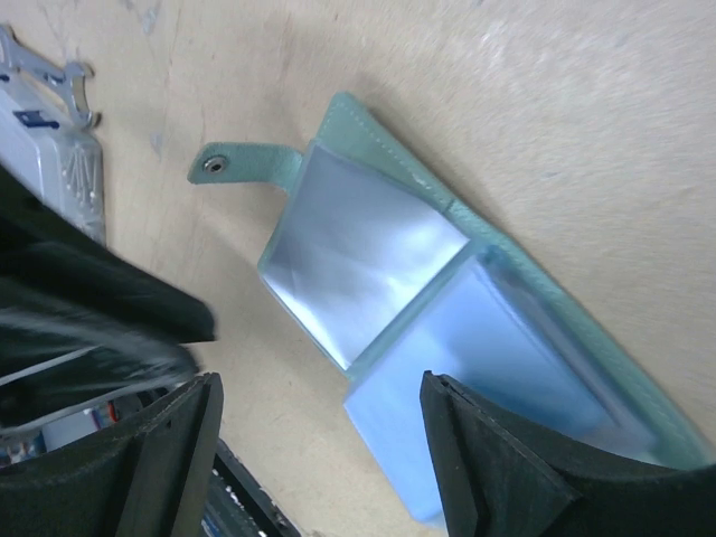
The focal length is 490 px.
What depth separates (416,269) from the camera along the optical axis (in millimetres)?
171

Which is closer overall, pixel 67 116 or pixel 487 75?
pixel 487 75

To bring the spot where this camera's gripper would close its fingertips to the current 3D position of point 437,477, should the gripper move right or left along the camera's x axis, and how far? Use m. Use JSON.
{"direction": "right", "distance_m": 0.032}

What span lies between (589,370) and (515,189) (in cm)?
5.7

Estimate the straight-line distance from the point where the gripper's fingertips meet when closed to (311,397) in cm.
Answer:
11.1

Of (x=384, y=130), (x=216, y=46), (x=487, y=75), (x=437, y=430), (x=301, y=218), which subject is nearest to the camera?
(x=437, y=430)

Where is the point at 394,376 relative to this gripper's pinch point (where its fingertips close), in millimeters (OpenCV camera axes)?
(25, 2, 35)

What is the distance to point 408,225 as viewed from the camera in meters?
0.17

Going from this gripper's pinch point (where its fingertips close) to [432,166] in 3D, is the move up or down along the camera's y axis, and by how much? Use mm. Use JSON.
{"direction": "up", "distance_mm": 73}

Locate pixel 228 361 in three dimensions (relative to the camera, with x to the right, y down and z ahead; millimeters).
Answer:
(-83, 60, 304)

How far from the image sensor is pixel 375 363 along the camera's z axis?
191 millimetres

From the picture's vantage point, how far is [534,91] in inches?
5.55

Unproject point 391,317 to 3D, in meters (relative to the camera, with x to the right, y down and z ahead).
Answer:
(0.012, 0.018, 0.185)

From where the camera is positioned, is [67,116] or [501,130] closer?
[501,130]

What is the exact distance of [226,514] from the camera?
1.172 ft

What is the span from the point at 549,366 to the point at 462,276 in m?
0.04

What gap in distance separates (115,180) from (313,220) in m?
0.24

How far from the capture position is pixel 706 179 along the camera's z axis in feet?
0.39

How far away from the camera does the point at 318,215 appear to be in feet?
0.62

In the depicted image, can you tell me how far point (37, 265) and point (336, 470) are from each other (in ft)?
0.56

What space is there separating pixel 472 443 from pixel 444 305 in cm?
6.5

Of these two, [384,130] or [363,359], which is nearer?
[384,130]

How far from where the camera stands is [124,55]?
29.8 cm

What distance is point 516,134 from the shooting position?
0.15 meters

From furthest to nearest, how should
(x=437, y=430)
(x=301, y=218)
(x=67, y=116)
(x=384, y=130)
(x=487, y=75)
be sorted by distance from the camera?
(x=67, y=116)
(x=301, y=218)
(x=384, y=130)
(x=487, y=75)
(x=437, y=430)

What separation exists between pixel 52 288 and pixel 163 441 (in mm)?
118

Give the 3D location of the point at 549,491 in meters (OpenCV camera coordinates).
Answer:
(0.025, 0.030, 0.065)
